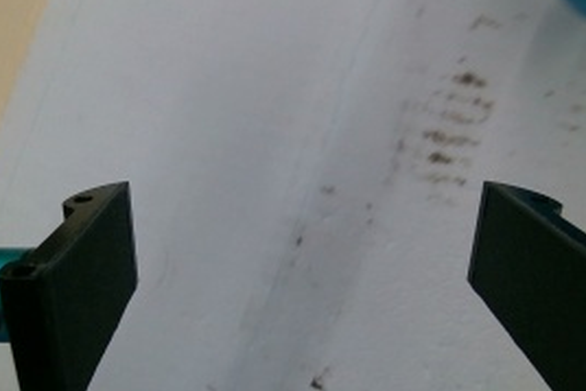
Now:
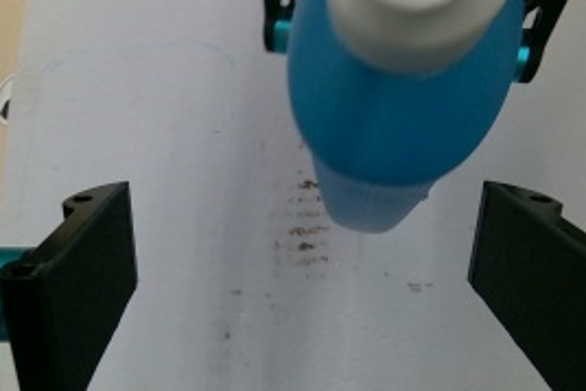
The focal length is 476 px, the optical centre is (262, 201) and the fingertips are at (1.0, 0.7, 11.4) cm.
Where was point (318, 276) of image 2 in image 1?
[443, 201]
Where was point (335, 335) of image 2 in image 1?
[443, 283]
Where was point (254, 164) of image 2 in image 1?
[402, 33]
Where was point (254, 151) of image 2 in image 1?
[407, 15]
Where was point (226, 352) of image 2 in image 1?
[291, 261]
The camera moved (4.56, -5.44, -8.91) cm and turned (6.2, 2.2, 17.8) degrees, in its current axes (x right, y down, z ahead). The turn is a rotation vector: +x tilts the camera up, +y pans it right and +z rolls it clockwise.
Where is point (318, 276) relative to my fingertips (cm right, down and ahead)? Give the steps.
Match in image 1: (443, 201)
Lens distortion: small
With the camera's turn undone = (443, 201) rotated by (-6.2, -2.2, -17.8) degrees = (422, 200)
Shift in x = 422 - 318 = 104 px
Pixels from centre = 422 - 262 = 160 px
Depth = (focal length * move right - pixels from centre * move ahead) / shift = (476 * 4.56 - 160 * (-8.91)) / 104 = (2170.56 - (-1425.6)) / 104 = 3596.16 / 104 = 34.6 cm
Right of the camera = (x - centre x) * depth / focal length = (318 - 262) * 34.6 / 476 = 4.1 cm
Down from the camera = (y - centre y) * depth / focal length = (276 - 201) * 34.6 / 476 = 5.5 cm
Offset = (right, down, depth) - fingertips = (4.1, 5.5, 34.6) - (1.0, 0.7, 11.4) = (3.1, 4.8, 23.2) cm
Between the fingers? no
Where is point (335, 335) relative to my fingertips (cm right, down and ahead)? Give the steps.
Match in image 1: (443, 283)
Lens distortion: small
With the camera's turn undone = (443, 283) rotated by (-6.2, -2.2, -17.8) degrees = (450, 277)
Shift in x = 450 - 335 = 115 px
Pixels from centre = 450 - 262 = 188 px
Depth = (focal length * move right - pixels from centre * move ahead) / shift = (476 * 4.56 - 188 * (-8.91)) / 115 = (2170.56 - (-1675.08)) / 115 = 3845.64 / 115 = 33.4 cm
Right of the camera = (x - centre x) * depth / focal length = (335 - 262) * 33.4 / 476 = 5.1 cm
Down from the camera = (y - centre y) * depth / focal length = (335 - 201) * 33.4 / 476 = 9.4 cm
Offset = (right, down, depth) - fingertips = (5.1, 9.4, 33.4) - (1.0, 0.7, 11.4) = (4.1, 8.7, 22.0) cm
Between the fingers? no
